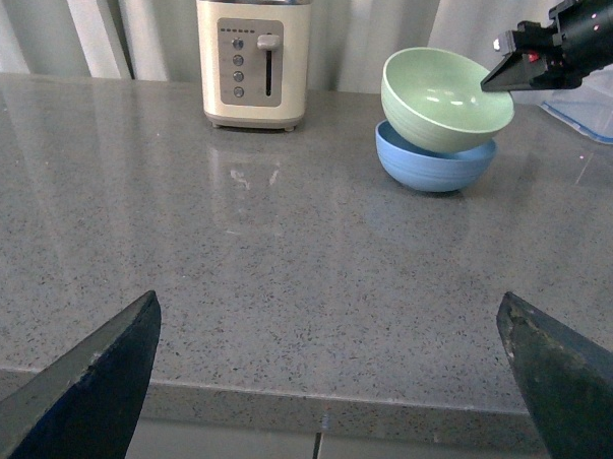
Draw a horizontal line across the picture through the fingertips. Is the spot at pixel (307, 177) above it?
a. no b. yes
b
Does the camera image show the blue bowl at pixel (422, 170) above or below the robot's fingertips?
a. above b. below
a
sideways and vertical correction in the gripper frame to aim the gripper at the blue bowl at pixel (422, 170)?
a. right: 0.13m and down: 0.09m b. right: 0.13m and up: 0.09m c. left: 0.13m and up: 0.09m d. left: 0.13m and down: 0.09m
a
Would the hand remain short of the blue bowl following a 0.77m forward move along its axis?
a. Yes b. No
b
